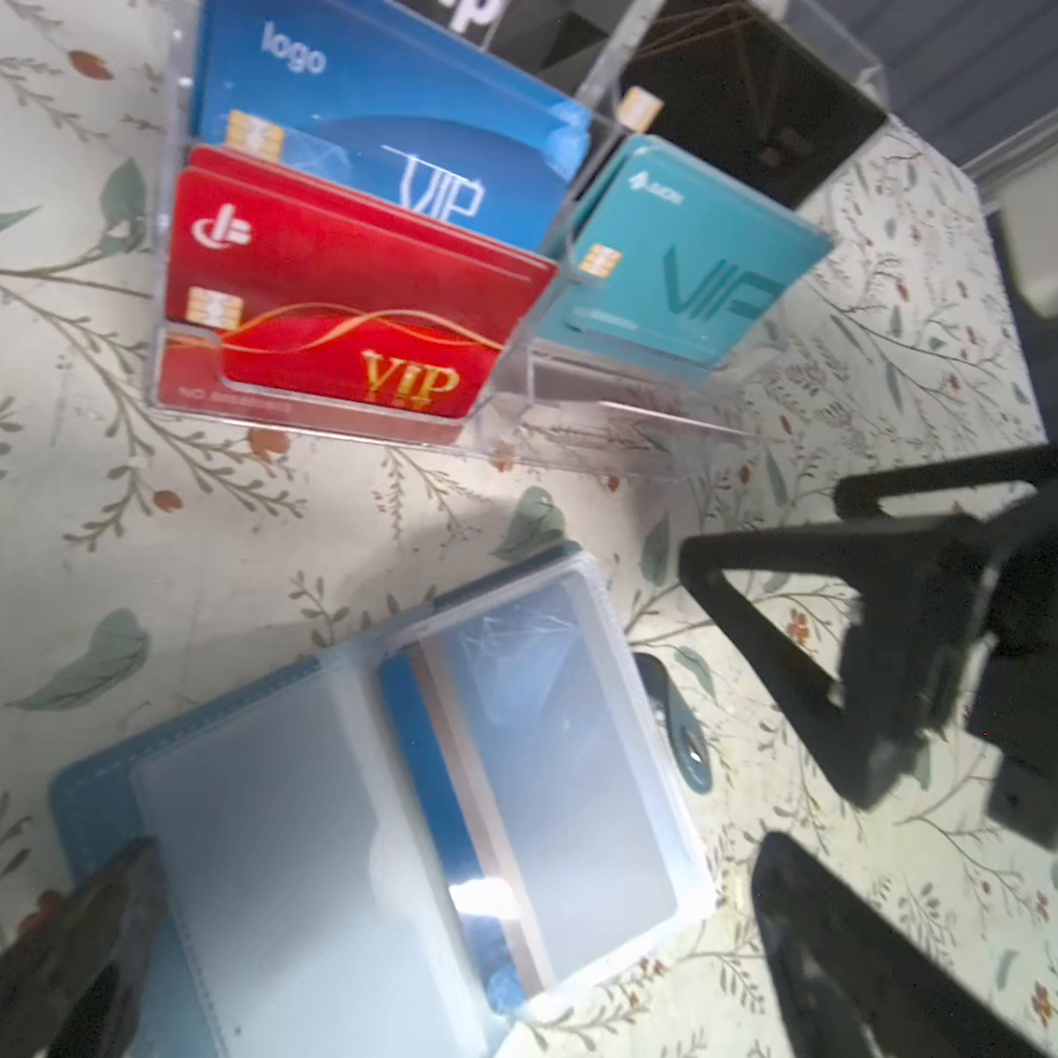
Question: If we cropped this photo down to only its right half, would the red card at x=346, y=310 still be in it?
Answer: no

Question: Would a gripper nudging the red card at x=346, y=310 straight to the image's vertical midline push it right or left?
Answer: right

